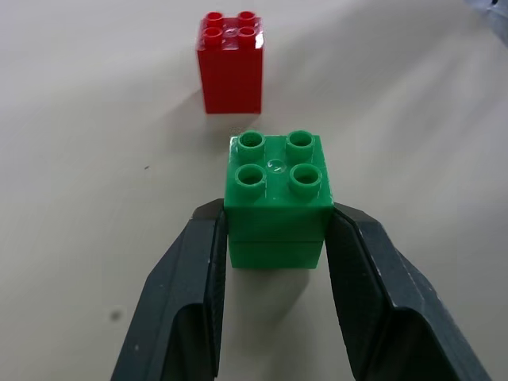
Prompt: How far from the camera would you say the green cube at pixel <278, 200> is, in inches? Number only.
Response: 3.7

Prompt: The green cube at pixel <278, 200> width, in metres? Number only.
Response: 0.032

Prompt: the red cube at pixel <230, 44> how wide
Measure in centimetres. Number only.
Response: 3.2

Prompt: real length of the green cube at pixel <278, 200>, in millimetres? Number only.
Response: 46

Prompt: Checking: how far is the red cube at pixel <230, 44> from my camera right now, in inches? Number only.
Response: 6.2

